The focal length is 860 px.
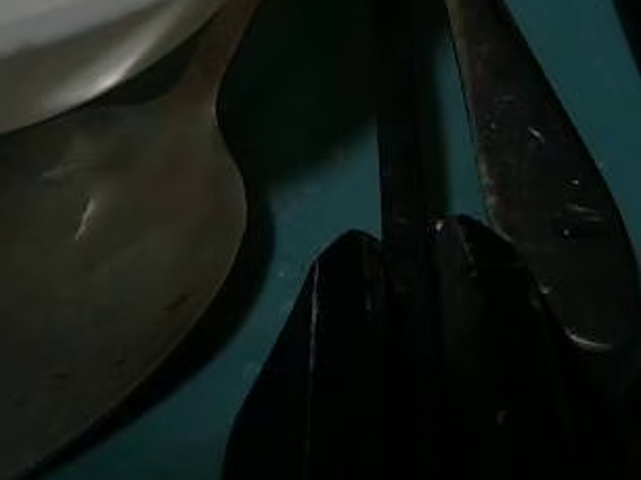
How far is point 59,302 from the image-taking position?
0.351 feet

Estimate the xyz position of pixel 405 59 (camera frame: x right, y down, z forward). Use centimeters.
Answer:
(1.3, -2.7, 12.5)

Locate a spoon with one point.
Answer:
(40,330)

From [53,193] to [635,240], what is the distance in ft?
0.256

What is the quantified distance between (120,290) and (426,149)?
45 millimetres

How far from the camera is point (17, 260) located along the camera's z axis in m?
0.109

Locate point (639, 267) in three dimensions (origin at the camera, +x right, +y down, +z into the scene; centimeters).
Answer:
(4.3, 0.3, 11.4)

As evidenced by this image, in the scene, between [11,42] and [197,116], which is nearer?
[11,42]

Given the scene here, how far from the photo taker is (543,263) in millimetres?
108

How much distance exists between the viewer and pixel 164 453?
10.5 centimetres

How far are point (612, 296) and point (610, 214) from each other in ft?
0.040

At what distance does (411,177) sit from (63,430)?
54mm

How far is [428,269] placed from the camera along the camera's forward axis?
0.321ft

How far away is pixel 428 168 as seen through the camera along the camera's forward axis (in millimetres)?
116

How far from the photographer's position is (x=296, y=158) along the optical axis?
0.406 ft

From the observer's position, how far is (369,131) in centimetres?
12.4

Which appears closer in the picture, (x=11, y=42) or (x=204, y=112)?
(x=11, y=42)

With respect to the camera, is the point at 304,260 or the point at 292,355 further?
the point at 304,260
